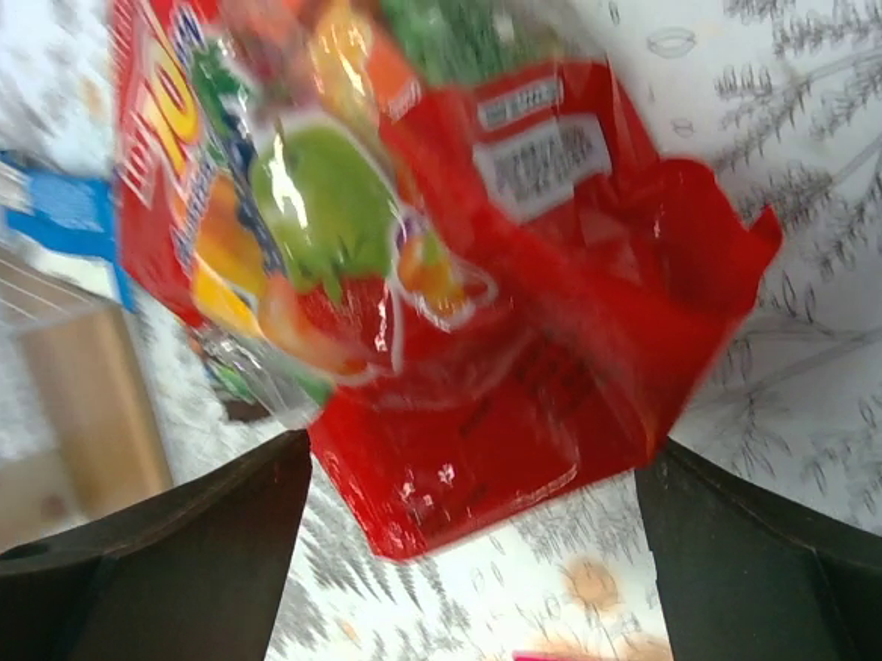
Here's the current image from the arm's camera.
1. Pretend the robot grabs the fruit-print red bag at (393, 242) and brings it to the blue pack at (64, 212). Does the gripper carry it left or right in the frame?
Left.
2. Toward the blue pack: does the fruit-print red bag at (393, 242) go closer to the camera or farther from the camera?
Farther.
